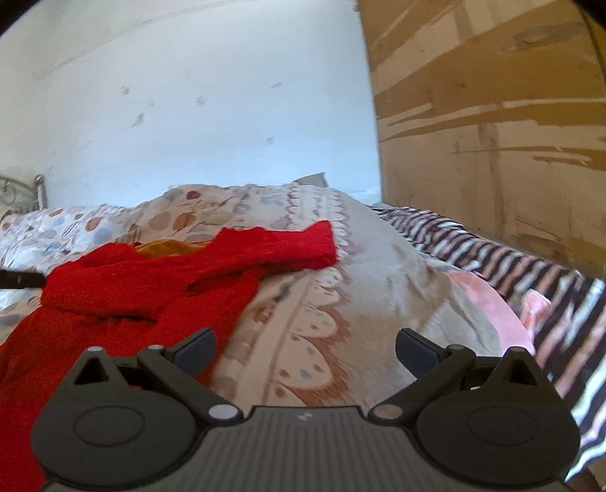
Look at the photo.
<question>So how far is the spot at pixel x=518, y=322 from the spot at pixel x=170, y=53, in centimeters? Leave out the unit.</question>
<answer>197.9</answer>
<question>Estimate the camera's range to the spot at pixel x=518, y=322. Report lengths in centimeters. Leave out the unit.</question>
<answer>21.9</answer>
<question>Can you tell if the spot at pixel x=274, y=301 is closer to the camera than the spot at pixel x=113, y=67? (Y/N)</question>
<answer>Y</answer>
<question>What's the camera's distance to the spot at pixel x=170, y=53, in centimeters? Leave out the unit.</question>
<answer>121.9</answer>
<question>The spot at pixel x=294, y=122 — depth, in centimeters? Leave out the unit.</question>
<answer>144.4</answer>
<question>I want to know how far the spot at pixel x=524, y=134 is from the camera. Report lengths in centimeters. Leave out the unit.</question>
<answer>47.9</answer>
